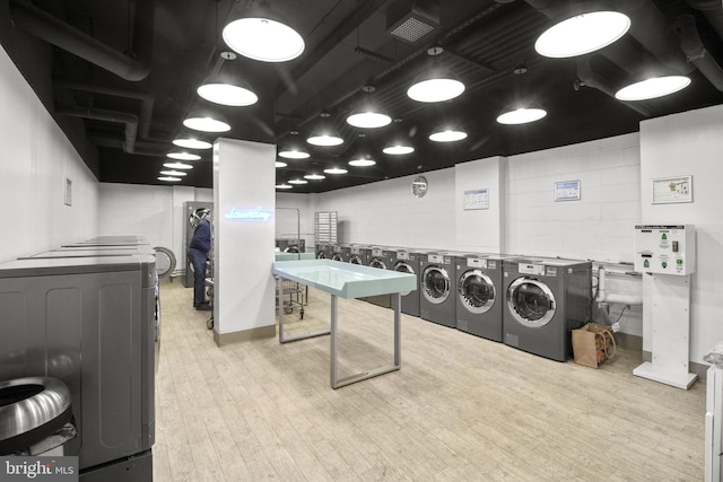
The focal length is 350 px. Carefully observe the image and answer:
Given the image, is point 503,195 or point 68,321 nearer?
point 68,321

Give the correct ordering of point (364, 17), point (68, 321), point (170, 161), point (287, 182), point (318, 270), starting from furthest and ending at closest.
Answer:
1. point (287, 182)
2. point (170, 161)
3. point (318, 270)
4. point (364, 17)
5. point (68, 321)

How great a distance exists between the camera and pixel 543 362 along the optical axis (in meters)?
4.00

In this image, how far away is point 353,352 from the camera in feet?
14.1

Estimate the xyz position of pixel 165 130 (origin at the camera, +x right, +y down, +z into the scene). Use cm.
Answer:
(-327, -185, 576)

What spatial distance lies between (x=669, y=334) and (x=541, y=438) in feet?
7.33

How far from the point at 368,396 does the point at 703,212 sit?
149 inches

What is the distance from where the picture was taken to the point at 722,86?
2.89m

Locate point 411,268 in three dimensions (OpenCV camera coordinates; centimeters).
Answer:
(90, 48, 615)

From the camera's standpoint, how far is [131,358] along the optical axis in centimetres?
138

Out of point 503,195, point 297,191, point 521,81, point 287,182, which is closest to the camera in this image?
point 521,81

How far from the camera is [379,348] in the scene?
14.6 ft

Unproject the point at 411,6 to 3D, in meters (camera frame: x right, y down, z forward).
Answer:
(0.32, -1.52, 2.23)

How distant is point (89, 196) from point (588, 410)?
8.40 m

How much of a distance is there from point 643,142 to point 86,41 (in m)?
5.27

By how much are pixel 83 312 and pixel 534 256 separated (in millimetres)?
5311

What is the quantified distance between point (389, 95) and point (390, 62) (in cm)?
49

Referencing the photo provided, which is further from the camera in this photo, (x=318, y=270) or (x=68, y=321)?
(x=318, y=270)

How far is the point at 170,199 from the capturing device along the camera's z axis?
32.3 ft

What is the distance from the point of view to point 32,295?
49.3 inches

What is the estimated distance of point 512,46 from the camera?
281 cm

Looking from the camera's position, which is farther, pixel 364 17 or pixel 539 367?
pixel 539 367

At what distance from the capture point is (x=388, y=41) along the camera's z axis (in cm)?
343
